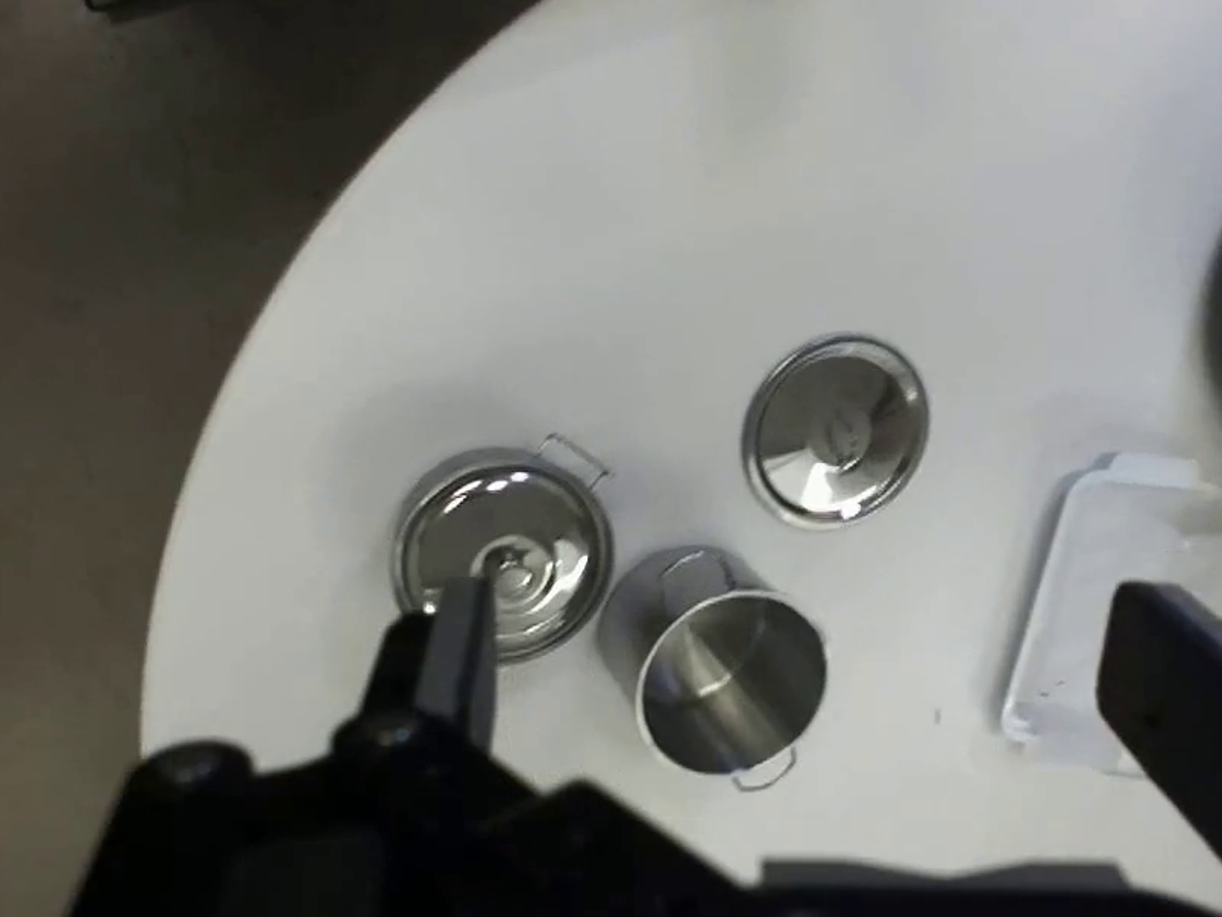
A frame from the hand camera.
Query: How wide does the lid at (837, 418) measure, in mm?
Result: 95mm.
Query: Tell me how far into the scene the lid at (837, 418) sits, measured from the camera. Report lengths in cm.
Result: 53.3cm.
